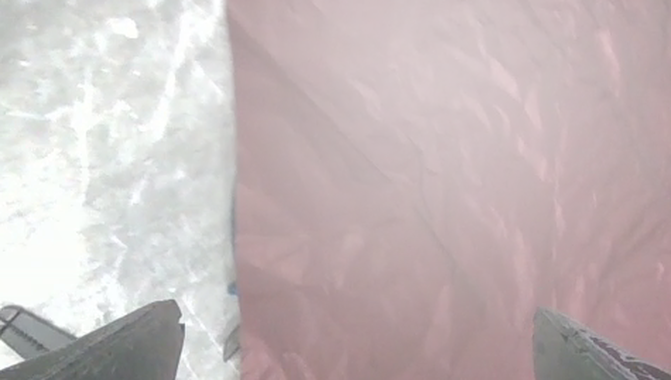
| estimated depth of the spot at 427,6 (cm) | 46.2 |
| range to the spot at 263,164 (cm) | 40.0 |
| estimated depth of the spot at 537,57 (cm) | 48.9 |
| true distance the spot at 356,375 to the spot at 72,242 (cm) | 20.5 |
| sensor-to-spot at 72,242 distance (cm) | 38.6 |
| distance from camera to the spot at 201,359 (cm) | 40.7 |
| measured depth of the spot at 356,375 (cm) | 42.0 |
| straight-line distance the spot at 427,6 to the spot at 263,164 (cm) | 17.7 |
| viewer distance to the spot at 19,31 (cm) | 38.2 |
